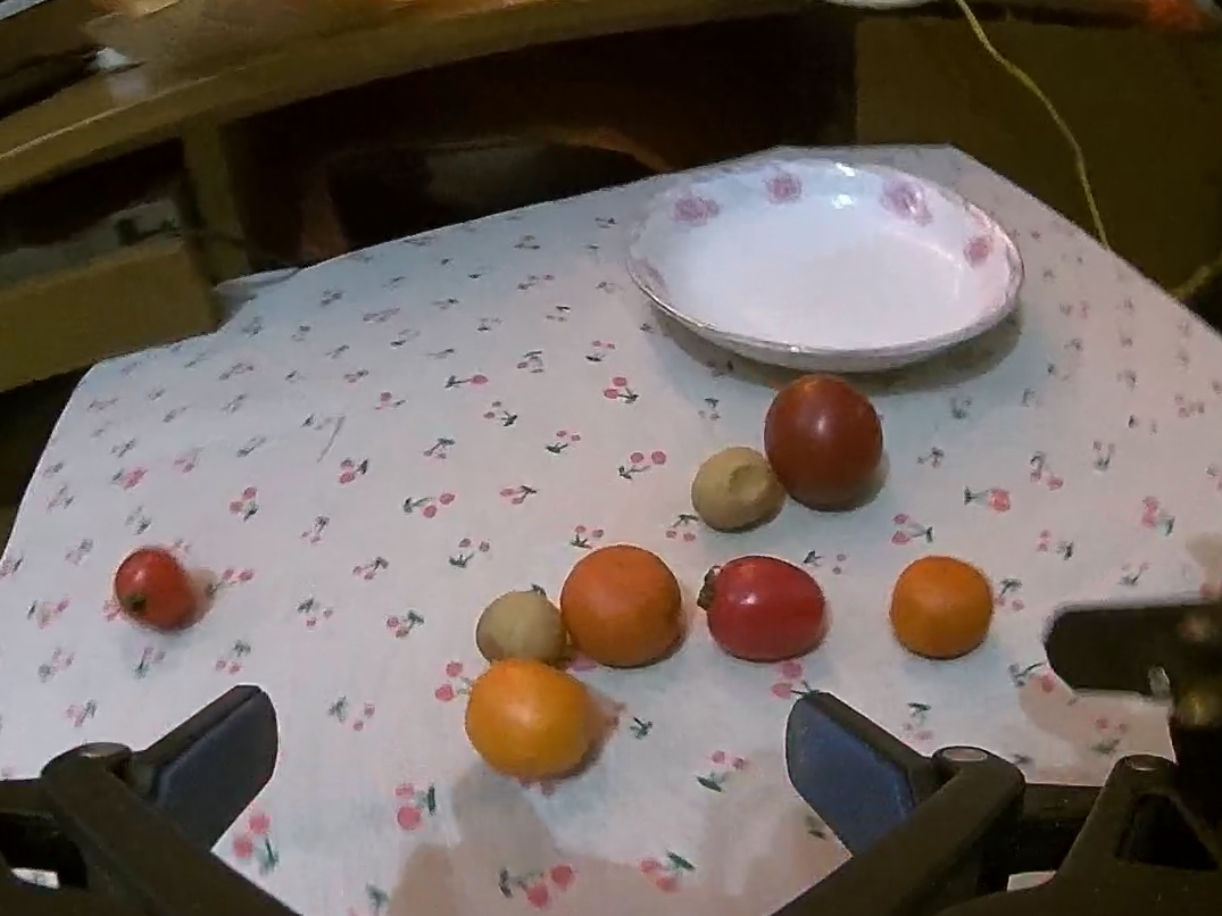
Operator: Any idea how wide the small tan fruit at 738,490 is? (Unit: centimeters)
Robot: Just about 2.8 cm.
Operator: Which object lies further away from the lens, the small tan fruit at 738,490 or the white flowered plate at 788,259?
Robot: It would be the white flowered plate.
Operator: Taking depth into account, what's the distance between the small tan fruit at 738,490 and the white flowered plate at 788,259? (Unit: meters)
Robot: Around 0.173 m, point to point.
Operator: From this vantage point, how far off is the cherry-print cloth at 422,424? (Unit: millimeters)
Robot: 345 mm.
